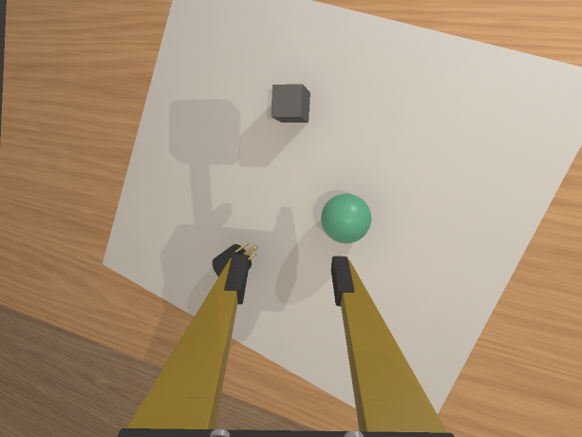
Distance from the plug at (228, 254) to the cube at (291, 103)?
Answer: 0.150 m
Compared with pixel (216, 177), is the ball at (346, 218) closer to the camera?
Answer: yes
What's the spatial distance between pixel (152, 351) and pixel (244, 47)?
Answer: 0.348 m
